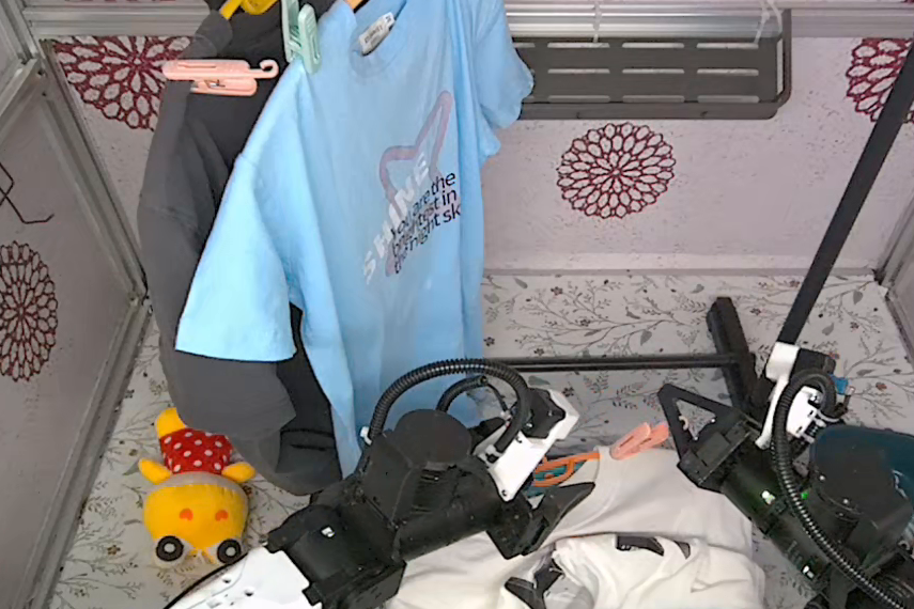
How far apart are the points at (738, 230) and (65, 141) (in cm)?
96.2
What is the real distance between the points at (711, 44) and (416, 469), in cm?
72.0
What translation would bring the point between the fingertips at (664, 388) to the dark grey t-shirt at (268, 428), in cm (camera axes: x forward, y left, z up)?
-0.1, 36.5, -3.7
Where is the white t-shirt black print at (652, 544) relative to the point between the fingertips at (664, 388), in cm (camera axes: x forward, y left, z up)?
6.3, -0.3, -15.9
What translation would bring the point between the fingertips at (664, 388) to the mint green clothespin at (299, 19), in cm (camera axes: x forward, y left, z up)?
-23.6, 28.3, 24.2
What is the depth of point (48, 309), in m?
1.044
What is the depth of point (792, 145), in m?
1.114
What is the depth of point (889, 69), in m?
1.030
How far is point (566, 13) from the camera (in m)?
0.933
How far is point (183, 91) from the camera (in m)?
0.544
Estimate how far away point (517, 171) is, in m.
1.142
